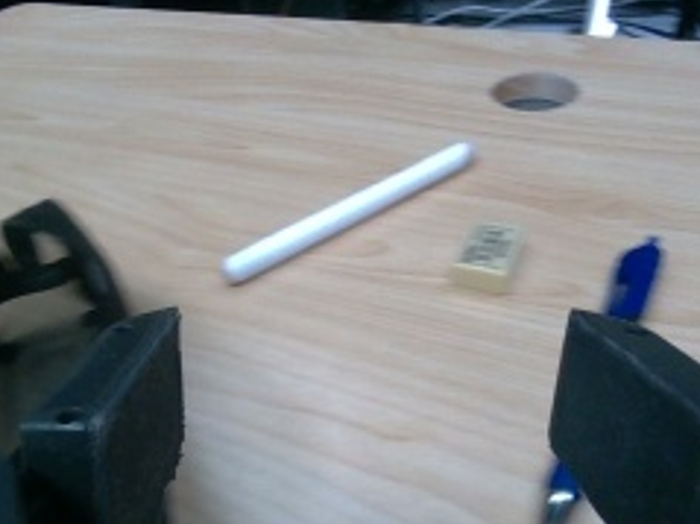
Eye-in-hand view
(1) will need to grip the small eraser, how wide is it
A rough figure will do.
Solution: ~2 centimetres
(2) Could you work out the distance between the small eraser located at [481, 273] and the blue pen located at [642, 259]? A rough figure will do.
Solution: ~6 centimetres
